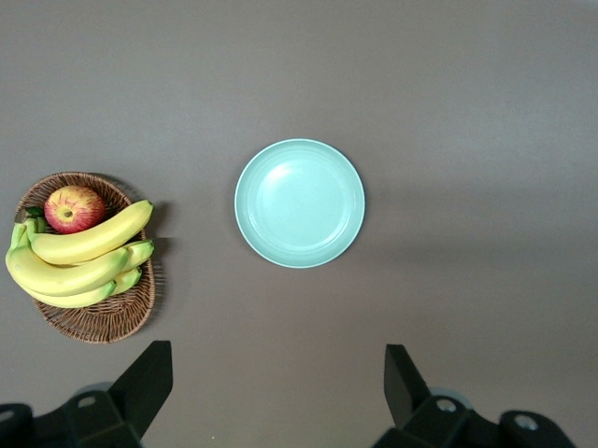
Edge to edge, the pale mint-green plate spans 0.20 metres.
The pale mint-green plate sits 0.57 metres from the camera.
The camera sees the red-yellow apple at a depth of 0.51 metres.
